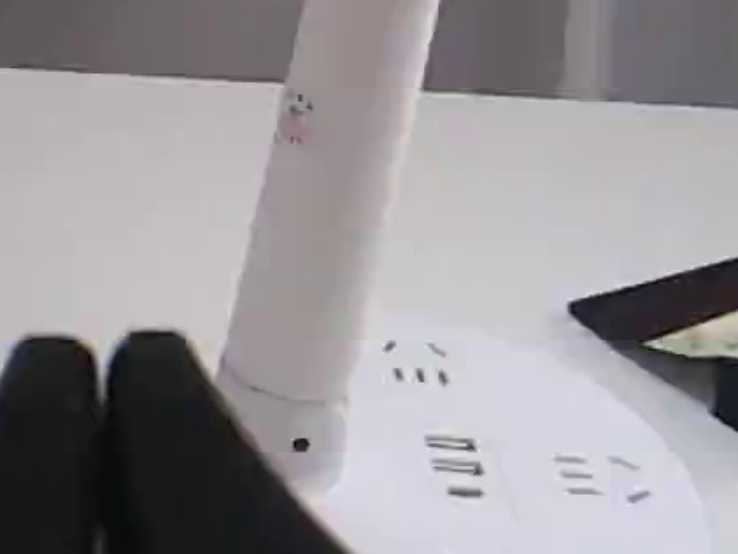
Pick the farther one: the surface at (x=707, y=421) or the surface at (x=526, y=116).
Answer:
The surface at (x=526, y=116)
Let me know the depth of the surface at (x=42, y=16).
Answer:
1452 mm
Let me know the depth of the surface at (x=638, y=200).
Answer:
667 mm
What is the distance between the camera and the surface at (x=528, y=190)?
Answer:
664 mm
the depth at the surface at (x=184, y=67)?
Answer:
1478 mm
Range to the surface at (x=593, y=440)?
Answer:
459 mm
